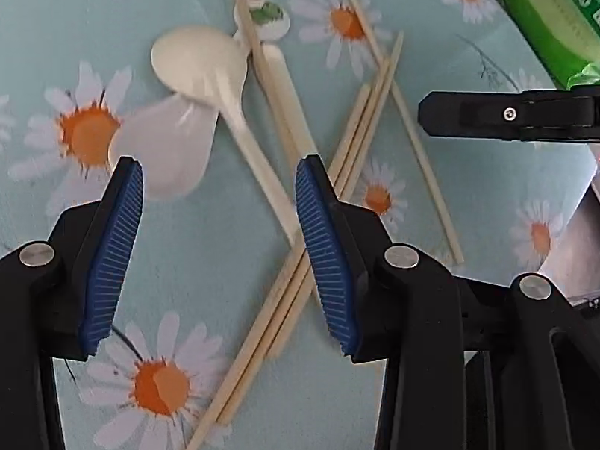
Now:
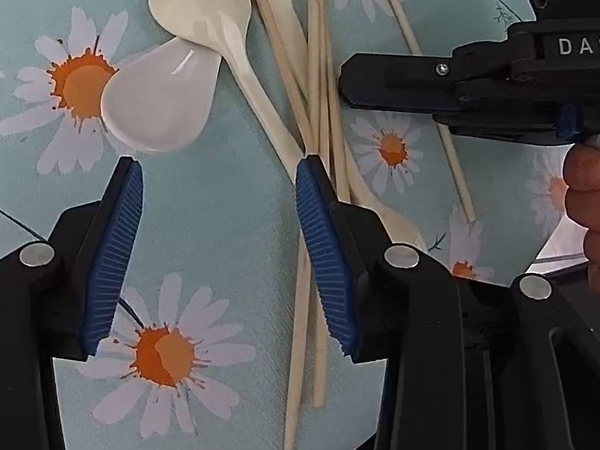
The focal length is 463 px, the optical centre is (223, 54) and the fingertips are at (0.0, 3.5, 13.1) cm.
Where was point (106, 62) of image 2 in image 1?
[111, 115]
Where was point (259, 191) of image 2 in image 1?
[252, 239]
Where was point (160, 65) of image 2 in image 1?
[162, 119]
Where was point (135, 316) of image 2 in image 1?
[134, 349]
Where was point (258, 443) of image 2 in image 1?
out of view
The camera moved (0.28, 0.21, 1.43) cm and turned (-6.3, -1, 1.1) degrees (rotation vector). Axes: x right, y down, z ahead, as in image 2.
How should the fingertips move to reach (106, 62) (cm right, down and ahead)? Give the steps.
Same point in image 1: (111, 115)
Lens distortion: small
Without the rotation = (111, 115) rotated by (6.3, 1, -1.1) degrees = (121, 66)
Disparity in x = 121 - 106 = 15 px
Pixels from centre = 121 - 223 = -102 px
Depth = (focal length * move right - pixels from centre * move ahead) / disparity = (463 * 0.28 - (-102) * 1.43) / 15 = (129.64 - (-145.86)) / 15 = 275.5 / 15 = 18.4 cm
Right of the camera: about -4.8 cm
Down from the camera: about 0.3 cm
From the fingertips = (right, down, depth) - fingertips = (-4.8, 0.3, 18.4) - (0.0, 3.5, 13.1) = (-4.8, -3.2, 5.3) cm
Between the fingers? no
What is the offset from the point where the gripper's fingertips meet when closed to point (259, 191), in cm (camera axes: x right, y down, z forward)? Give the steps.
Same point in image 1: (252, 239)
Lens distortion: too large to triangulate
Depth by eye: about 17.3 cm
Right of the camera: about 1.4 cm
Down from the camera: about 5.3 cm
From the fingertips = (right, down, depth) - fingertips = (1.4, 5.3, 17.3) - (0.0, 3.5, 13.1) = (1.4, 1.8, 4.2) cm
Between the fingers? no
